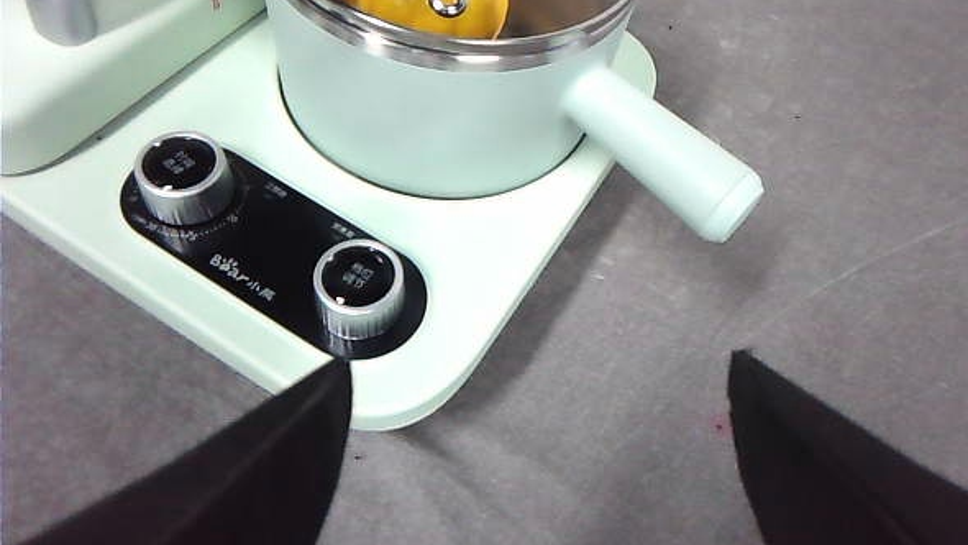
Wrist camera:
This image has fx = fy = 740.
[INFO] viewer distance to the knob at pixel (184, 174): 29 cm.
[INFO] L/R of the knob at pixel (184, 174) w.r.t. gripper: Left.
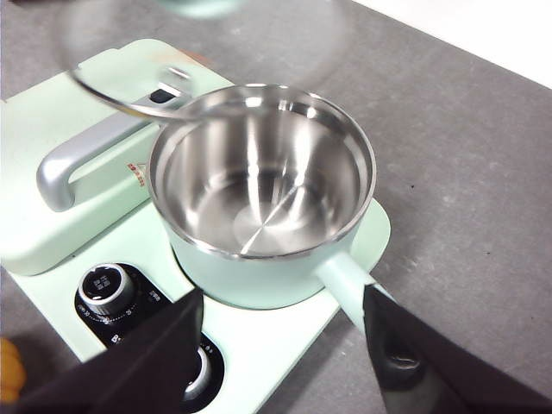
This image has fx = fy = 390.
[INFO] viewer distance to the knob at pixel (106, 288): 28 cm.
[INFO] L/R of the knob at pixel (106, 288) w.r.t. gripper: Left.
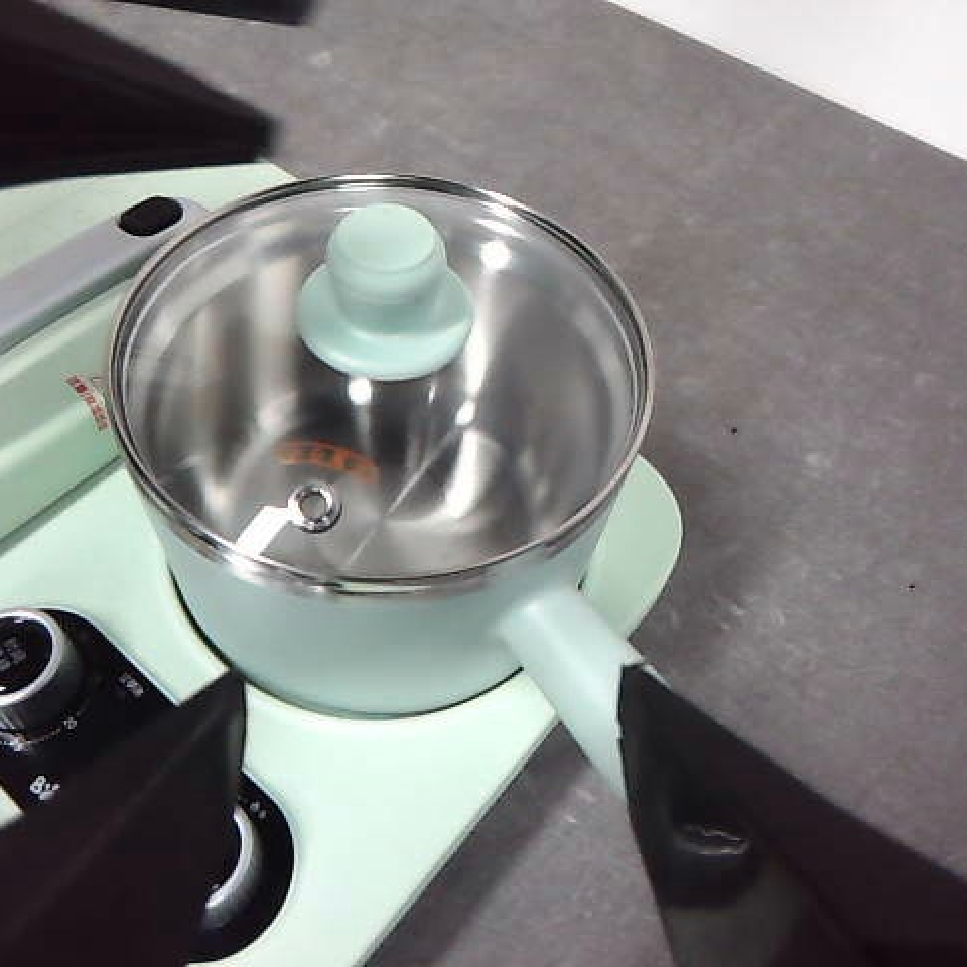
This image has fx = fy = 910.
[INFO] viewer distance to the knob at pixel (19, 669): 28 cm.
[INFO] L/R of the knob at pixel (19, 669) w.r.t. gripper: Left.
